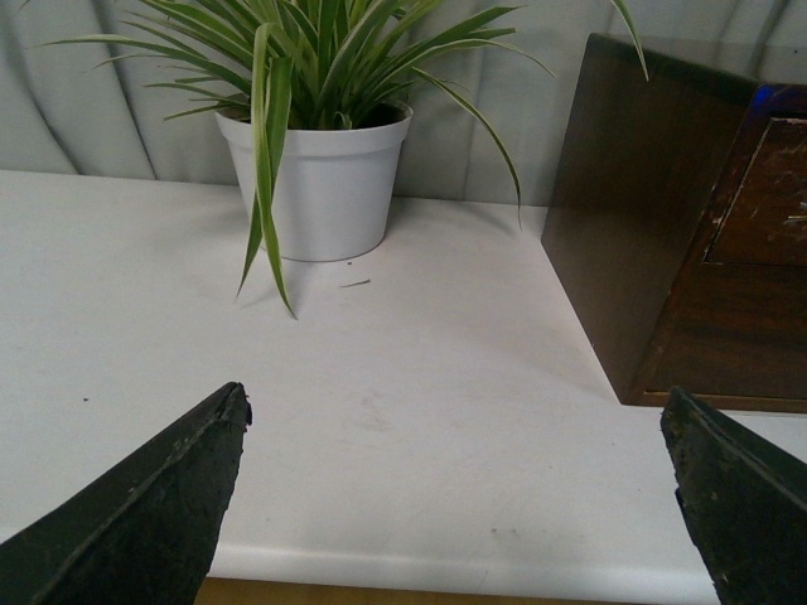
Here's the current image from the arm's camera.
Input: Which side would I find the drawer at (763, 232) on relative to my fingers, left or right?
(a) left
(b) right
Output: (b) right
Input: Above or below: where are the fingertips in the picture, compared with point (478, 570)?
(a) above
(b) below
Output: (a) above
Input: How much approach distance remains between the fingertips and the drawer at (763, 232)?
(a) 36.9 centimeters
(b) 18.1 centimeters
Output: (b) 18.1 centimeters
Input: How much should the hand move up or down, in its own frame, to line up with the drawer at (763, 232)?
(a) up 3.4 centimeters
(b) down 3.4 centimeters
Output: (b) down 3.4 centimeters
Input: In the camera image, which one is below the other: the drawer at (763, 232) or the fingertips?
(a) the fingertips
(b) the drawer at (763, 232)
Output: (a) the fingertips
